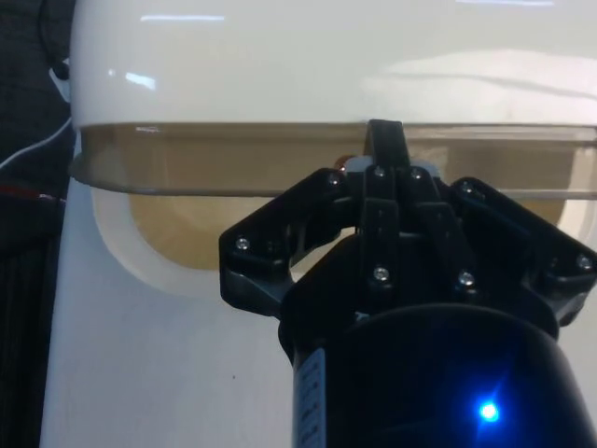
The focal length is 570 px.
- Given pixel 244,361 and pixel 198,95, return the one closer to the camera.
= pixel 198,95
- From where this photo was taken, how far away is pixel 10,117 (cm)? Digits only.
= 132
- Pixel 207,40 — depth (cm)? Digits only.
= 26
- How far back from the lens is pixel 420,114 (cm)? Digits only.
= 27
